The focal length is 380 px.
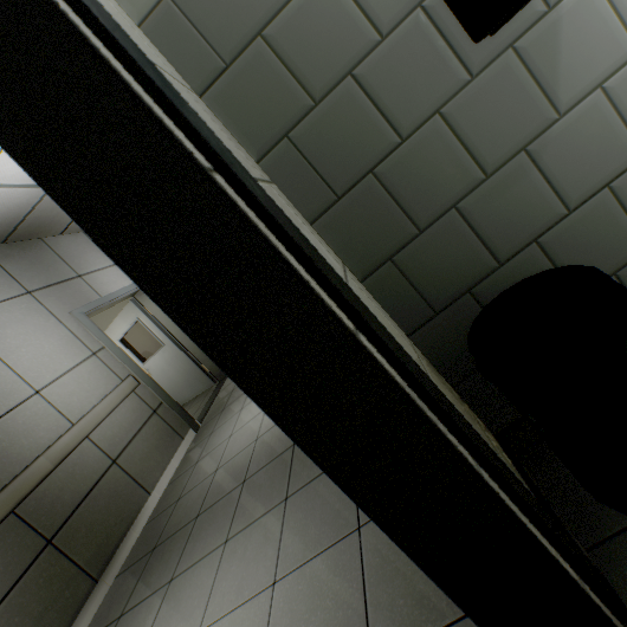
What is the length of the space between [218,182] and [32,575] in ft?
11.7

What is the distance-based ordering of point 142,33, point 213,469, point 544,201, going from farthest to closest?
point 213,469 > point 544,201 > point 142,33

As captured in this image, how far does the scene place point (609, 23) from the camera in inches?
39.4

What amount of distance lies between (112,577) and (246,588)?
2006 mm

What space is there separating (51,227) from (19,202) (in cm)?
106

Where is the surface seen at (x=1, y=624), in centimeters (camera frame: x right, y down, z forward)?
(-200, 198, 252)

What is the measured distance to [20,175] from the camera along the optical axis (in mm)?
3643

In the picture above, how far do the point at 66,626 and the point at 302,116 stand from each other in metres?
3.67

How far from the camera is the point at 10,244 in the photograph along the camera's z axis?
457cm

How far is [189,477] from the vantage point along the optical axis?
151 inches

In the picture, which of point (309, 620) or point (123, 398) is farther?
point (123, 398)

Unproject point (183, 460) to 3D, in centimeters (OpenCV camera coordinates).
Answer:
(-149, 168, 444)

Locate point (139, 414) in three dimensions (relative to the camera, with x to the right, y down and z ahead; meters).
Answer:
(-2.05, 1.18, 4.50)

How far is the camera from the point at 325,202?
1.18 metres

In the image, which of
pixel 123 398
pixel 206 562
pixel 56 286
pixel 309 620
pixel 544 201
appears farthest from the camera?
pixel 56 286

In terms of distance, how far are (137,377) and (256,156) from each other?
14.5ft

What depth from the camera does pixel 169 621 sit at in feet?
7.08

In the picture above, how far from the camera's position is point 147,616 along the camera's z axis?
2.36m

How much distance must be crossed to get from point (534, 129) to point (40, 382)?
445cm

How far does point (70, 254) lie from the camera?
210 inches

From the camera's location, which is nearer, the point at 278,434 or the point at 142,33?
the point at 142,33

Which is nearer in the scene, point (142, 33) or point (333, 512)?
point (142, 33)

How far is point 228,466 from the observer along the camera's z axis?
330 centimetres
